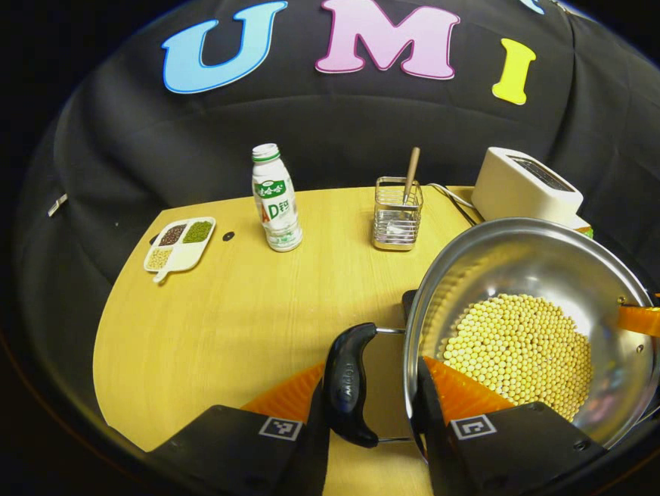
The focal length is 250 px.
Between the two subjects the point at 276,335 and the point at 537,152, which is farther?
the point at 537,152

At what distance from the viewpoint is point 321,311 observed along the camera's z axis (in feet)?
1.09

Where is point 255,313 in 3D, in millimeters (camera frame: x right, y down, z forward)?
(-115, 108, 341)

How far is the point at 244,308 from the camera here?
0.35 m

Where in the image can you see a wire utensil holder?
(398, 215)

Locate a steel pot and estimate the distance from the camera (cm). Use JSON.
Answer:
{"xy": [532, 277], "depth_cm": 18.9}

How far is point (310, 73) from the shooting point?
1.393 ft

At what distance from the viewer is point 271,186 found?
34.2cm

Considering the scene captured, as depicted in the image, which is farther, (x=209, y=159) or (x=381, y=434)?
(x=209, y=159)

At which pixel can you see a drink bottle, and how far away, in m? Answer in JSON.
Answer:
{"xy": [276, 198], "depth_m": 0.355}

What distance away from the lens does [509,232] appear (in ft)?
0.57

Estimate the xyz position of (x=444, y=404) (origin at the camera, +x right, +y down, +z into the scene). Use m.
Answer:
(0.045, 0.077, 0.074)

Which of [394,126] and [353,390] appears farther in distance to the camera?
[394,126]

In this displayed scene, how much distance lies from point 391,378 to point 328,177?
563 mm

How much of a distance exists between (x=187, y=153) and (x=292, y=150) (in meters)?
0.30

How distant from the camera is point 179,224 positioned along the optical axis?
50.8 centimetres

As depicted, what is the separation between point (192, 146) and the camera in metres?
0.51

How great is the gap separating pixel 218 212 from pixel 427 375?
1.968 ft

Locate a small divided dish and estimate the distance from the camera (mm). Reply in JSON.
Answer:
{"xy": [181, 243], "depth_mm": 456}

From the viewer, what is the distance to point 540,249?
0.572 ft

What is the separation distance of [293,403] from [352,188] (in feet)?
1.87
